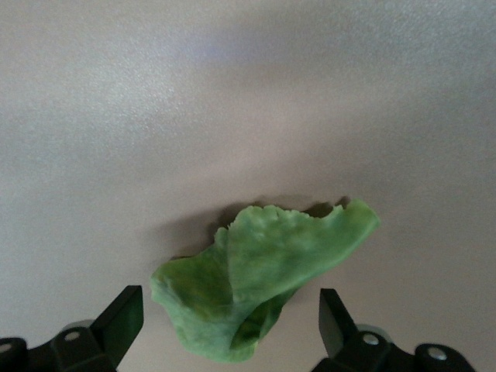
[request] green lettuce visible? (yes/no)
[reply] yes
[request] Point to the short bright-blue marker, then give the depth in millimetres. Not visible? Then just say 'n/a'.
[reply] n/a
